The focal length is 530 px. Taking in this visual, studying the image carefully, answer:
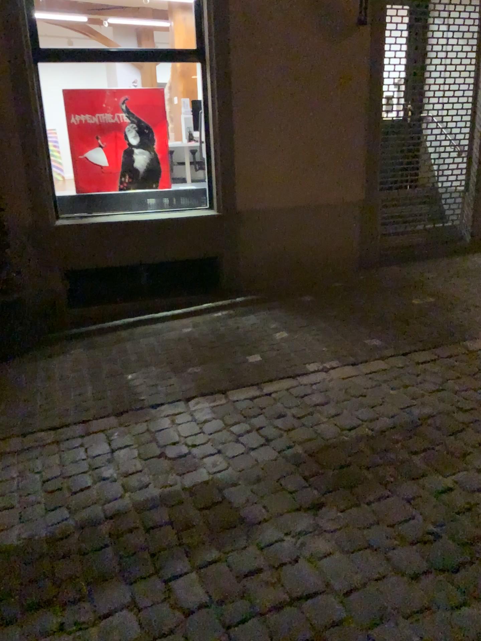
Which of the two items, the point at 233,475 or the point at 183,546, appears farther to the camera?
the point at 233,475

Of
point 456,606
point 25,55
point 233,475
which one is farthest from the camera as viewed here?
point 25,55

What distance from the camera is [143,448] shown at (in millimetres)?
2842

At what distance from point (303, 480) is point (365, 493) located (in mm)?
284

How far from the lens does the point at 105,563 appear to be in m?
2.03

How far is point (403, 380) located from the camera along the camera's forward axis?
334cm

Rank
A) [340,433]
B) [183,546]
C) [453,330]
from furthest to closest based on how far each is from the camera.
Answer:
[453,330]
[340,433]
[183,546]

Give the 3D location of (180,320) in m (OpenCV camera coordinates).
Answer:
(-0.52, 0.06, 4.66)

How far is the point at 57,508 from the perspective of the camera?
95.0 inches

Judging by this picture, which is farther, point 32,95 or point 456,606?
point 32,95

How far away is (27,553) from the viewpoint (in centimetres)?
213

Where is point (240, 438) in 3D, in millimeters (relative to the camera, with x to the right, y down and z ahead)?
(6, 664, 2842)

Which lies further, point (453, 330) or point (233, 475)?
point (453, 330)

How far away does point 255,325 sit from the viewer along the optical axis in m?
4.42

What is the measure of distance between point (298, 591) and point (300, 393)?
1.58 meters

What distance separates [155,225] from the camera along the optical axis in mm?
4941

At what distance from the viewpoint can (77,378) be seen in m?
3.78

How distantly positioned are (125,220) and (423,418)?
315 cm

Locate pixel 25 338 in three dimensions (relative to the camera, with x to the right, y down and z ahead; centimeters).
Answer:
(-172, 20, 429)

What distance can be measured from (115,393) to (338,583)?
82.9 inches

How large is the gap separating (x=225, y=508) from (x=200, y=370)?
60.7 inches

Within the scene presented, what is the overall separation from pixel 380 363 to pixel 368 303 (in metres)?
1.11

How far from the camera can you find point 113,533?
2189 millimetres
